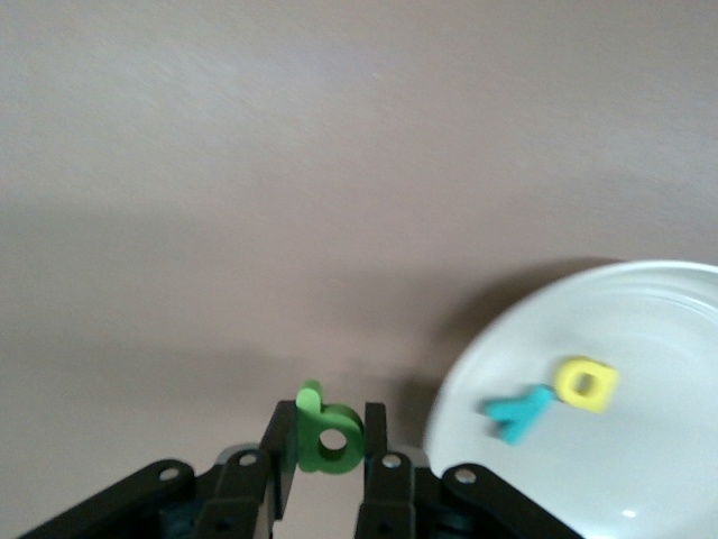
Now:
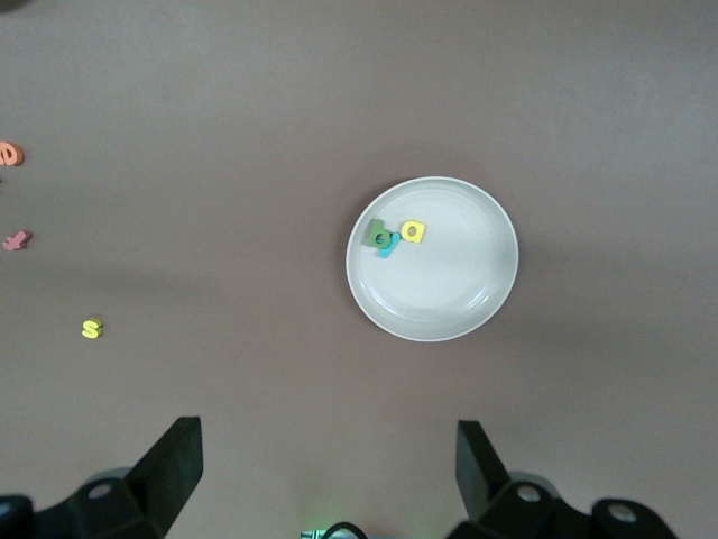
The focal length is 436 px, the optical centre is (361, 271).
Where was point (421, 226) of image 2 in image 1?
[607, 373]
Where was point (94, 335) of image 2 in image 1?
out of view
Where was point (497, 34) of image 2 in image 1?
out of view
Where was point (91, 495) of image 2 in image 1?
on the gripper
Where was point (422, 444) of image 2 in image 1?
out of view
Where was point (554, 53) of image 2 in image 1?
out of view
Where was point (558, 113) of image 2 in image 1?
out of view
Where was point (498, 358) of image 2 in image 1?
out of view
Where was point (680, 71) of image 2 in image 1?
out of view
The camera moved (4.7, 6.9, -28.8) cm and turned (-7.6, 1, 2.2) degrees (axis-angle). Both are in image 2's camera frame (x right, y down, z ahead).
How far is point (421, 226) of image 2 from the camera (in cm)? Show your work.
In image 1: (607, 373)
Lens distortion: small
Without the rotation = (607, 373) rotated by (7.6, -1, -2.2) degrees = (595, 304)
Shift in x = 595 − 421 = 174 px
Pixels from centre = 595 − 361 = 234 px
Depth = (focal length × move right − pixels from centre × move ahead) ÷ shift = (436 × 4.7 − 234 × (-28.8)) ÷ 174 = (2049.2 − (-6739.2)) ÷ 174 = 8788.4 ÷ 174 = 50.5 cm
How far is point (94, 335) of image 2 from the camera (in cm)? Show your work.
In image 1: out of view, so can't triangulate
Estimated depth ≈ 55.1 cm
